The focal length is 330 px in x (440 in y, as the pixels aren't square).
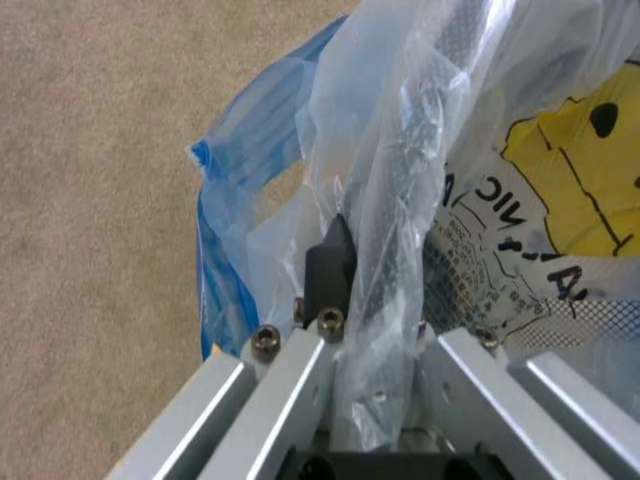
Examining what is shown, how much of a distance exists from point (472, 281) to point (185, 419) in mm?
219

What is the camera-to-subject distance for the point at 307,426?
8.3 centimetres

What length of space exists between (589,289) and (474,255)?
0.067 metres

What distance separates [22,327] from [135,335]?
0.344 feet

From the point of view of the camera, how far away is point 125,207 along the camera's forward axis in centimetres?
38.3

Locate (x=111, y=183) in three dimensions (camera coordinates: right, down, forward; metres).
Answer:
(-0.248, -0.054, 0.382)

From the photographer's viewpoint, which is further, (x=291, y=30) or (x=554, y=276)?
(x=291, y=30)

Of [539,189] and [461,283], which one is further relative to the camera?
[461,283]

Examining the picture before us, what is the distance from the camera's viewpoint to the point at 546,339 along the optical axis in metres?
0.220

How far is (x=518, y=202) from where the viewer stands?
0.206m

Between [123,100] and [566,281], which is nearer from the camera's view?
[566,281]

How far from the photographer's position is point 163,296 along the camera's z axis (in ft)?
1.253

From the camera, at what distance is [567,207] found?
0.636ft

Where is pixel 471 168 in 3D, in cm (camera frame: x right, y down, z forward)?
(9.1, -3.4, 19.7)

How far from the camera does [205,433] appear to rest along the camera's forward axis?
73 mm

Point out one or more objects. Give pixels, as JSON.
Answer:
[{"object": "crinkly clear bag", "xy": [400, 166]}]

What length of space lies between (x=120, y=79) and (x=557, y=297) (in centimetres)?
48.7

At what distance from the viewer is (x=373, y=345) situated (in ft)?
0.311
